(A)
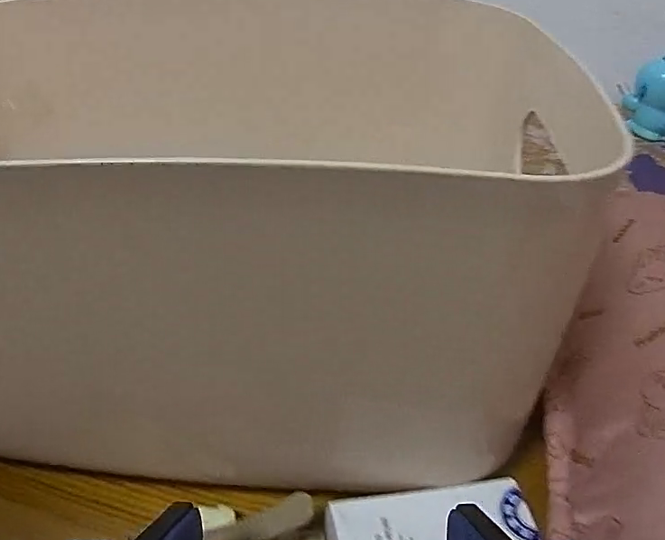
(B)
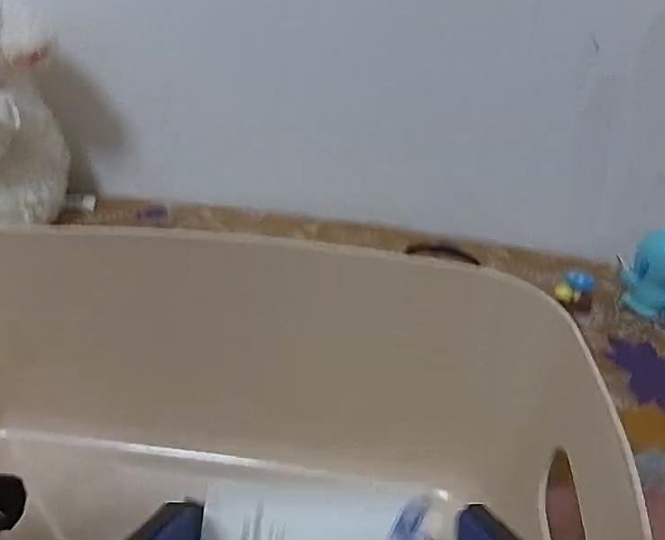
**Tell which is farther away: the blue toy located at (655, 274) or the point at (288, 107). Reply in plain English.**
Probably the point at (288, 107).

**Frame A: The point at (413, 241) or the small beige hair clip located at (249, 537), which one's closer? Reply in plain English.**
The point at (413, 241) is nearer.

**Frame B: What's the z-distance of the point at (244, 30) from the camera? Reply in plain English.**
I'd say 50.0 cm.

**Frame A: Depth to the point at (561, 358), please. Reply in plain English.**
I'd say 21.1 cm.

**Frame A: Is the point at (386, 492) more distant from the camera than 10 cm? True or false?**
True

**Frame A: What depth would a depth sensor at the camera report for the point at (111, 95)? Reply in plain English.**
Around 32.1 cm.

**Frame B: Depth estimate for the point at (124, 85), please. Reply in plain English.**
Depth: 53.7 cm.

